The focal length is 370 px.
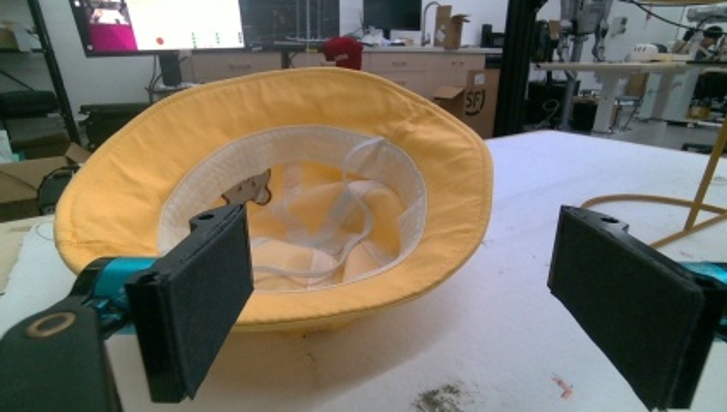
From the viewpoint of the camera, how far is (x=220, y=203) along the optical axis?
0.848 ft

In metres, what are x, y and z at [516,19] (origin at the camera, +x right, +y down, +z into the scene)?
(0.774, -0.941, 1.868)

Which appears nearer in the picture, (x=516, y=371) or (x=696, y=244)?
(x=516, y=371)

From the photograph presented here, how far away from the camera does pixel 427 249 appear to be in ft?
0.595

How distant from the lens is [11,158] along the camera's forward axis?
184.0cm

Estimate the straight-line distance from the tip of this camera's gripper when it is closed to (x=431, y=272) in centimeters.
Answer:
5.4

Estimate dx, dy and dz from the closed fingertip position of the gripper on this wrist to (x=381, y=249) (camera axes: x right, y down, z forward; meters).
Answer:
(0.002, 0.021, 0.134)

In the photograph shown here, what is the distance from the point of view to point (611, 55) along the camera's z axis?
312.9cm

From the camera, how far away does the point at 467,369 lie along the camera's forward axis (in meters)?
0.172

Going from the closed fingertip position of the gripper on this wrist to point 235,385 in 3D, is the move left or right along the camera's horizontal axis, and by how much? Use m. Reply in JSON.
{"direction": "left", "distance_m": 0.066}

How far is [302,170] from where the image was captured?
0.980ft

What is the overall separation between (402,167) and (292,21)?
2.499m

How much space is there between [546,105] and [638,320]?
347.5 cm

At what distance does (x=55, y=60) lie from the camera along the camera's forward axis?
220.5 cm

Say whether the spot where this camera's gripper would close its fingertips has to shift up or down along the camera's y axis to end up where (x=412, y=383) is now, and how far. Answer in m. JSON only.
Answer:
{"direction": "down", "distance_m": 0.071}

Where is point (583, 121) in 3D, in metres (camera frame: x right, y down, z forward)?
(1.740, -0.673, 2.926)

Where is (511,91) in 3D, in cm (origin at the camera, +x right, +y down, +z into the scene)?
(79.7, -61.5, 199.6)

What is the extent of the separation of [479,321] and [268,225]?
6.82 inches

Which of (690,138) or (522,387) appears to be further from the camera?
(690,138)

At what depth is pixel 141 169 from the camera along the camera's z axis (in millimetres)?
210

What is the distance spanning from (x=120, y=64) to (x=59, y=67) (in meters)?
0.337

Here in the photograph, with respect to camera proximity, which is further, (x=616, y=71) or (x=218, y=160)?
(x=616, y=71)

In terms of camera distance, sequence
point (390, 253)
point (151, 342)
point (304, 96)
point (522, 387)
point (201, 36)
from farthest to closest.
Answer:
point (201, 36) > point (304, 96) > point (390, 253) > point (522, 387) > point (151, 342)

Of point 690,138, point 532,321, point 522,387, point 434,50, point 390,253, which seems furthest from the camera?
point 690,138

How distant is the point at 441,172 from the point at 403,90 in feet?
0.290

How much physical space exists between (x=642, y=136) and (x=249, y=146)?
2706 mm

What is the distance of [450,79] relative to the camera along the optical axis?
2858mm
